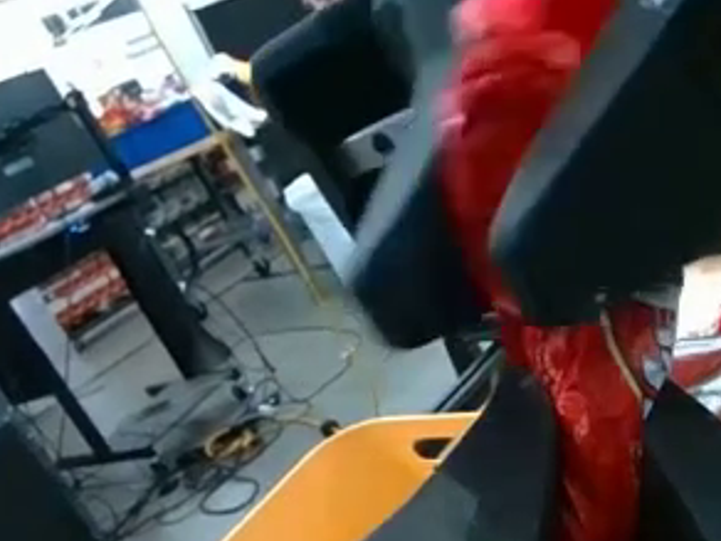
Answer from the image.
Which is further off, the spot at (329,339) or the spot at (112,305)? the spot at (112,305)
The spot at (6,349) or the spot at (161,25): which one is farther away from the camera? the spot at (161,25)
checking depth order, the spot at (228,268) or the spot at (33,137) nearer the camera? the spot at (33,137)
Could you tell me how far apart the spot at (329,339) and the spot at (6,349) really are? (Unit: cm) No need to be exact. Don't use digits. one hundred twenty-nine centimetres
